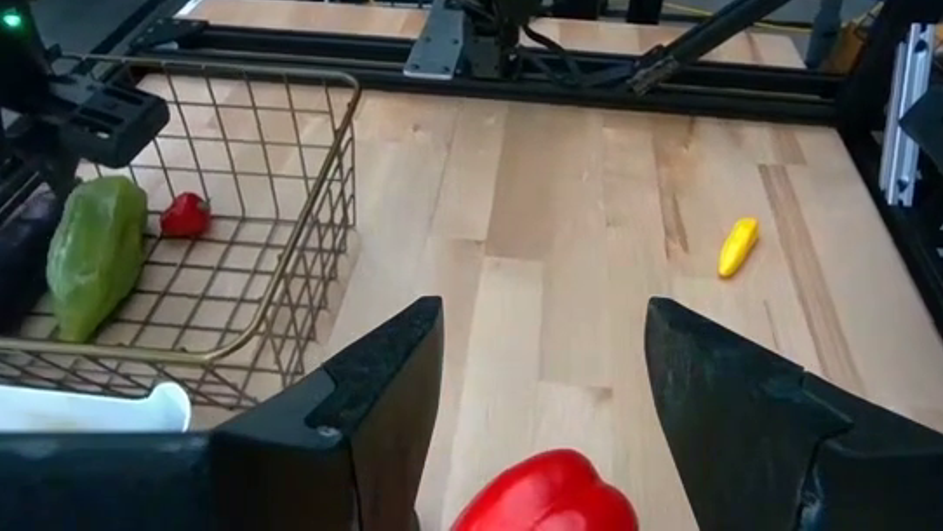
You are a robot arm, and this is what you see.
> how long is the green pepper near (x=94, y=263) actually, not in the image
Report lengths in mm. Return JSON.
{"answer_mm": 113}
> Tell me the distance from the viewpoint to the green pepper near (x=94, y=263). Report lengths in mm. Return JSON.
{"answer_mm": 368}
